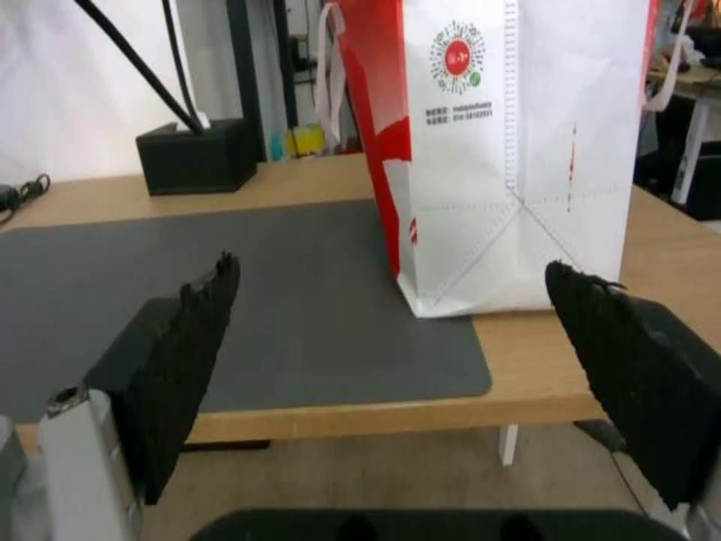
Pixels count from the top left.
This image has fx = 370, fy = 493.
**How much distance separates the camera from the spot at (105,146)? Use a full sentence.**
Measured from the camera, the spot at (105,146) is 924 mm away.

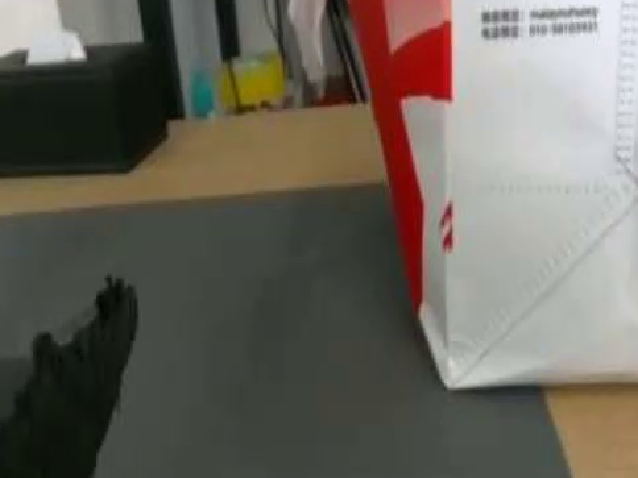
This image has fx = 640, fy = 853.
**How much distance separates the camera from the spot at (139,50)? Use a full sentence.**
Measured from the camera, the spot at (139,50) is 813 mm away.

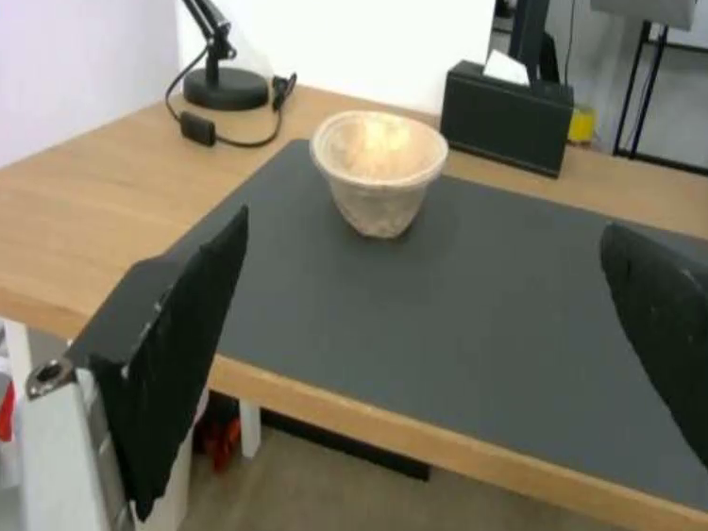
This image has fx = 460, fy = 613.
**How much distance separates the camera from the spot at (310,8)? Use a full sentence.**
Measured from the camera, the spot at (310,8) is 924 mm away.

